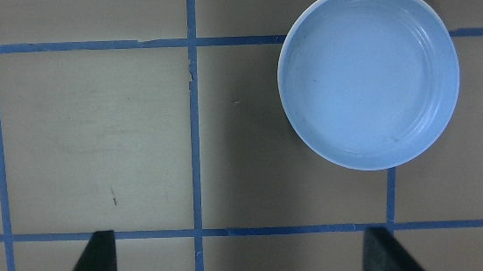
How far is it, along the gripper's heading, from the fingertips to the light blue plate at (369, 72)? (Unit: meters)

0.319 m or so.

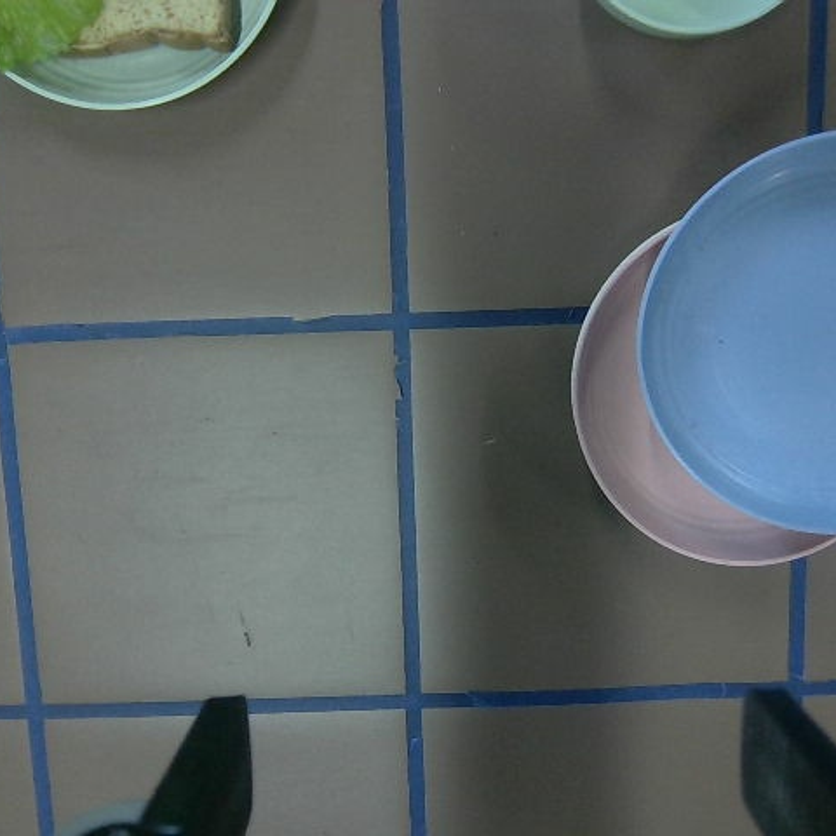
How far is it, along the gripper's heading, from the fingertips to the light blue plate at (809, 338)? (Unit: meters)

0.291 m or so.

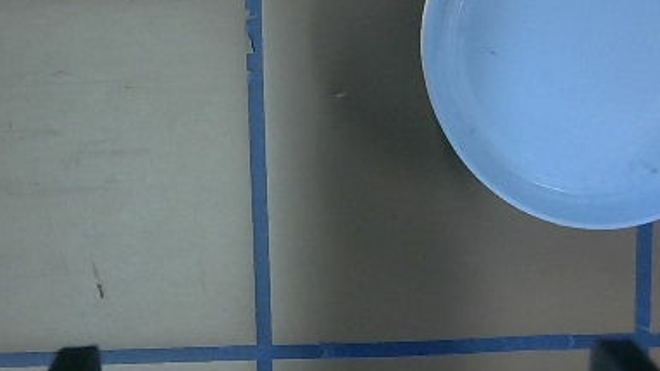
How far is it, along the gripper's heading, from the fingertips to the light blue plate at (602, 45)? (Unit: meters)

0.319 m or so.

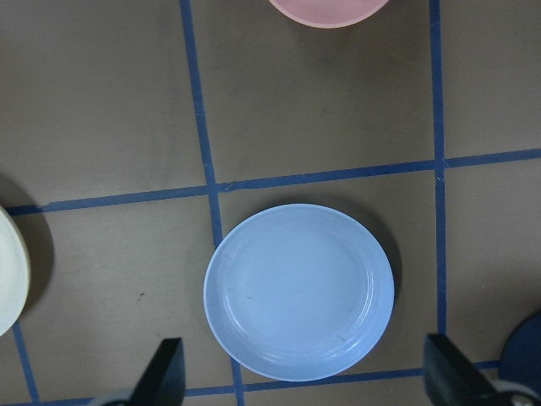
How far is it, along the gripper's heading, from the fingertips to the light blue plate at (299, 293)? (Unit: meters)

0.263 m or so.

